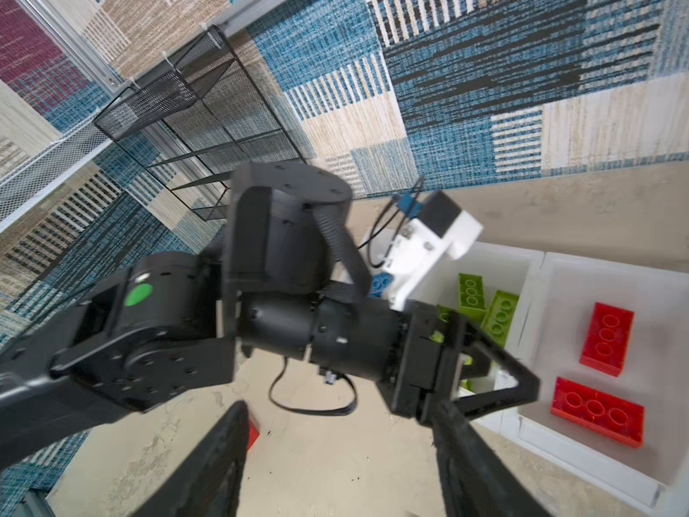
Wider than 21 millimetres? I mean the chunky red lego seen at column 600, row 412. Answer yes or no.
yes
